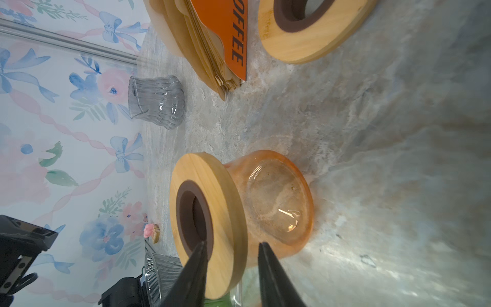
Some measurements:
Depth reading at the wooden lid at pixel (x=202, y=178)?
About 119 mm.
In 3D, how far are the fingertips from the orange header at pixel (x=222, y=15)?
About 205 mm.
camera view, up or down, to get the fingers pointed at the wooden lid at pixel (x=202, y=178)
Up.
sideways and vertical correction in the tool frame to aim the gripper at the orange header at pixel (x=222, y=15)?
Left by 8 mm and up by 127 mm.
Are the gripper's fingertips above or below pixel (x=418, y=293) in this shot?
Above.
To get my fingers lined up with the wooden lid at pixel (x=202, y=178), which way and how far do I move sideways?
Left by 20 mm.
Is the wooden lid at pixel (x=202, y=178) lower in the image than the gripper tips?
No.
